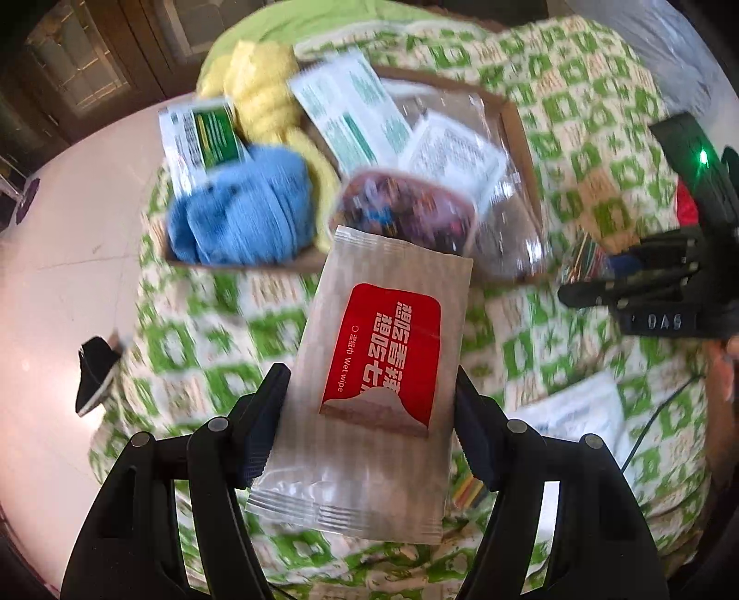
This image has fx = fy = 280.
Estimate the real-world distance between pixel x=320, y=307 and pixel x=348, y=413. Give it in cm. 4.1
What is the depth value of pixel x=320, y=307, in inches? 4.2
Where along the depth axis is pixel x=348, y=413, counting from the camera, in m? 0.091
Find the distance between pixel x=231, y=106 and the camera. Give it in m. 0.176
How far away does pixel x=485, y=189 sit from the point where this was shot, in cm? 20.5
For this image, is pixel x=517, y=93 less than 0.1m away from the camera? Nope
